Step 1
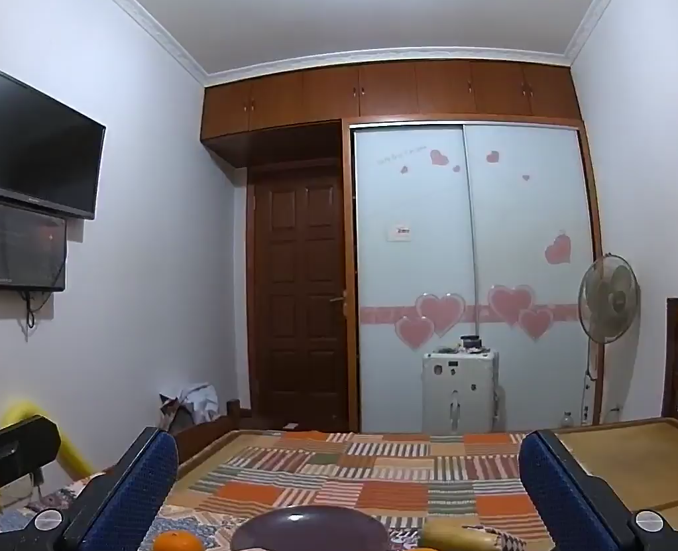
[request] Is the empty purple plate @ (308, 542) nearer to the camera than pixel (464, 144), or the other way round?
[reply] The empty purple plate @ (308, 542)
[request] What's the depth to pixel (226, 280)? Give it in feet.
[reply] 10.1 feet
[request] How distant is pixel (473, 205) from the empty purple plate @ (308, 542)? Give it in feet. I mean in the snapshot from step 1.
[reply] 7.2 feet
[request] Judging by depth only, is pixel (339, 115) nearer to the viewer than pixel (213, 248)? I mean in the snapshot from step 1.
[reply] Yes
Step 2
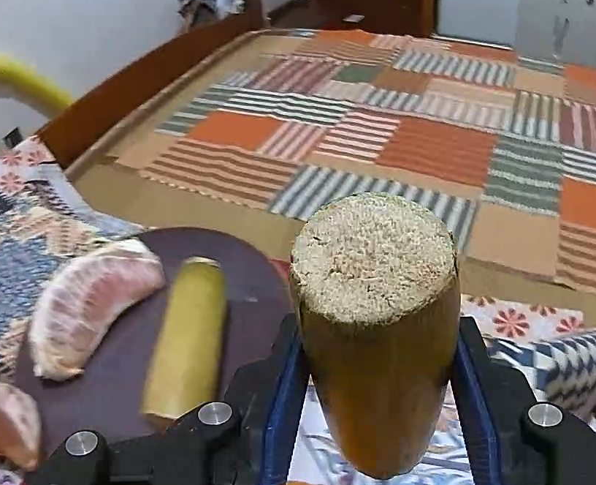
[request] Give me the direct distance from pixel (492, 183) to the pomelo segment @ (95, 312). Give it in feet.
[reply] 1.9 feet
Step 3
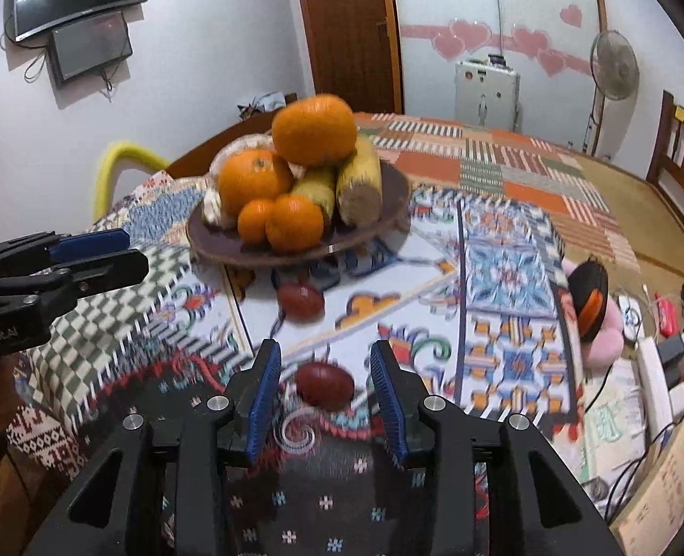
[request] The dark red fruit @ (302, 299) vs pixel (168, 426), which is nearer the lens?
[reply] Pixel (168, 426)
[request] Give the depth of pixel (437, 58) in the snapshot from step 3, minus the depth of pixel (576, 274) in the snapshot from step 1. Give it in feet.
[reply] -2.3 feet
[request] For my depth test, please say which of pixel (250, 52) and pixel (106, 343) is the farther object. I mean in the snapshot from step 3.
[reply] Pixel (250, 52)
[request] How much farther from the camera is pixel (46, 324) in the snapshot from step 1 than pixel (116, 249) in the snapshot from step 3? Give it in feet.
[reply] 3.8 feet
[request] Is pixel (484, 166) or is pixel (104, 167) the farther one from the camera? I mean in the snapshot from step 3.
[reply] Pixel (104, 167)
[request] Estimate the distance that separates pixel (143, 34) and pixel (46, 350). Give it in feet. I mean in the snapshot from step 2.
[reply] 5.7 feet
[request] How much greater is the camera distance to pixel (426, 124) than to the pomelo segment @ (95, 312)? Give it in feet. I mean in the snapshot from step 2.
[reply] 1.7 feet
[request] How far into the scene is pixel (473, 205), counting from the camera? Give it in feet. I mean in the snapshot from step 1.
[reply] 7.6 feet
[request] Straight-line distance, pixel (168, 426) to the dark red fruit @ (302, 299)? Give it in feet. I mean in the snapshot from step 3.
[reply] 0.3 feet
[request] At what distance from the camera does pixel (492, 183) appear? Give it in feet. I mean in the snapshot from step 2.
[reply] 2.1 feet
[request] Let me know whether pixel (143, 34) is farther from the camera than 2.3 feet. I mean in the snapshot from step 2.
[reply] Yes
